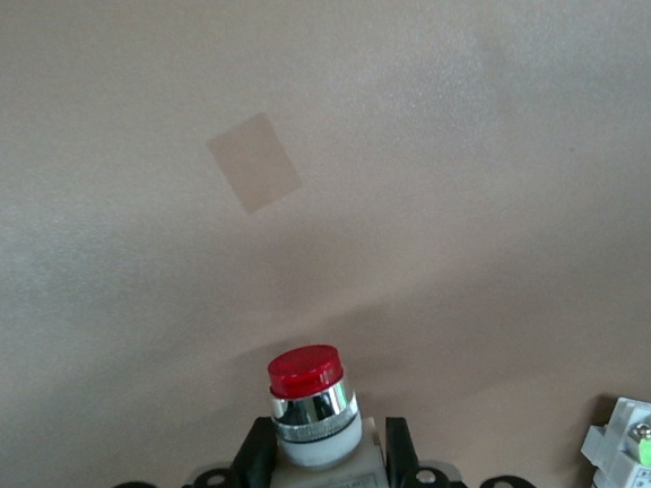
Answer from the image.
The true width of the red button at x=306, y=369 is 1 inch.
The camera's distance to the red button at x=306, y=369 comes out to 5 inches.
